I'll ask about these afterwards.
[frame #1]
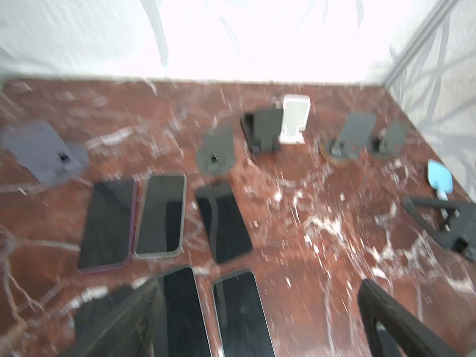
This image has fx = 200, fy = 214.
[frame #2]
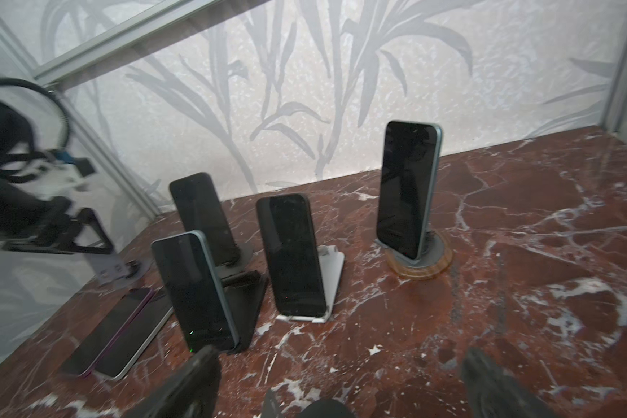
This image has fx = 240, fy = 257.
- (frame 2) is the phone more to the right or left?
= right
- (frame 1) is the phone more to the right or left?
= left
